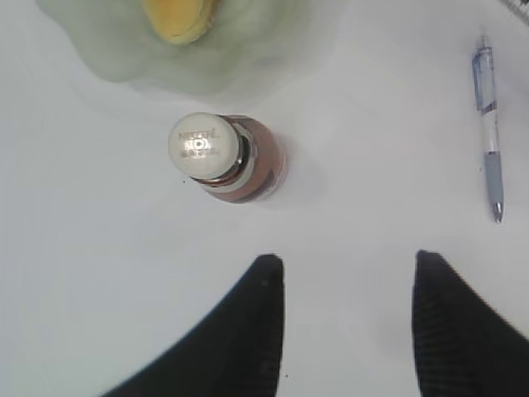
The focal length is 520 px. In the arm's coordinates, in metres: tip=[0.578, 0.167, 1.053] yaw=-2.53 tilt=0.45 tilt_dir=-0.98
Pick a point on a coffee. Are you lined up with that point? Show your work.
Coffee: pixel (226, 159)
Going straight down, the gripper lands at: (338, 223)
Gap right in the picture ~ -0.056 m
Gap up in the picture ~ 0.039 m
Picture right, in the arm's axes = (cos(yaw), sin(yaw)) = (cos(-2.53), sin(-2.53)) = (-0.819, -0.574)
Picture up, in the arm's axes = (-sin(yaw), cos(yaw)) = (0.574, -0.819)
Move = gap right * picture right + gap up * picture up = -0.056 * (-0.819, -0.574) + 0.039 * (0.574, -0.819) = (0.068, 0.000) m
Target = tip + move = (0.578, 0.167) + (0.068, 0.000) = (0.646, 0.167) m
Length of the move = sqrt(0.068**2 + 0.000**2) = 0.068 m
Lined up (within 0.02 m)? 0.068 >= 0.02, so no
